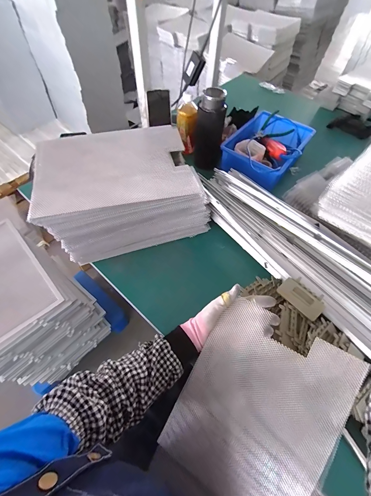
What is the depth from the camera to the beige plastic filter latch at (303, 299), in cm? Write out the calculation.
Opposite edges: (282, 282), (321, 314)
Real span parallel to the image plane ~ 10.0 cm
Span in the image = sqrt((321 - 282)**2 + (314 - 282)**2) = 50 px
Focal length ~ 240 px
Depth = focal length * real span / span in the image = 240 * 10.0 / 50 = 48.0 cm
